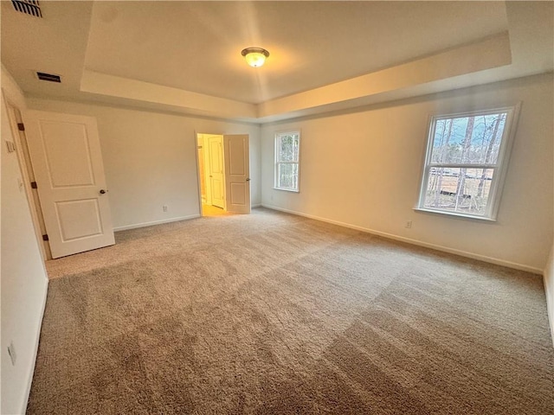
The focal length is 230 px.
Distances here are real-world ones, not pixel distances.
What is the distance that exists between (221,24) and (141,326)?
9.26 feet

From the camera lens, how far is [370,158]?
13.5 ft

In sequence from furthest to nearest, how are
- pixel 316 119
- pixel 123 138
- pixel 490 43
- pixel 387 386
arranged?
pixel 316 119
pixel 123 138
pixel 490 43
pixel 387 386

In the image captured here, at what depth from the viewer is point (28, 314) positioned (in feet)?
5.47

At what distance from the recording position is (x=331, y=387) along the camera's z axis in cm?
141

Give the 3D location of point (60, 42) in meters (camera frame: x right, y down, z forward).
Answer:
(-1.87, -1.42, 1.96)

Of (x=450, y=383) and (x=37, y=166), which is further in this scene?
(x=37, y=166)

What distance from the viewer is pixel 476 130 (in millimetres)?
3074

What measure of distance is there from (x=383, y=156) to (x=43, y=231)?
521 centimetres

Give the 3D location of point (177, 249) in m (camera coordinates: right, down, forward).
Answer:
(-1.51, 0.64, 3.47)

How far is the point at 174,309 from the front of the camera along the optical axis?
211 centimetres

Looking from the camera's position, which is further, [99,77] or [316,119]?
[316,119]

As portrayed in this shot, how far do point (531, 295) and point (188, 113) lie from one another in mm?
5877

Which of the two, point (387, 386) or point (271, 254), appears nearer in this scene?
point (387, 386)

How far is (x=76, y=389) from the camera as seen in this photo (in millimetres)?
1388

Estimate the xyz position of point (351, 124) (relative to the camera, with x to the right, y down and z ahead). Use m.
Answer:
(1.42, -1.57, 4.30)

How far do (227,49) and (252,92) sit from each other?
1793mm

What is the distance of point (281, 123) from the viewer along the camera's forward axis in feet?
18.4

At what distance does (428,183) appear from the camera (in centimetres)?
359

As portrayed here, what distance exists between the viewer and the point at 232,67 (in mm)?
3168

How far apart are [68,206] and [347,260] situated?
3.98 m

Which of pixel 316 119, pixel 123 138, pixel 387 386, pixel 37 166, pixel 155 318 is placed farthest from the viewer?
pixel 316 119

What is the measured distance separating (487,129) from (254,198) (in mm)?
5010
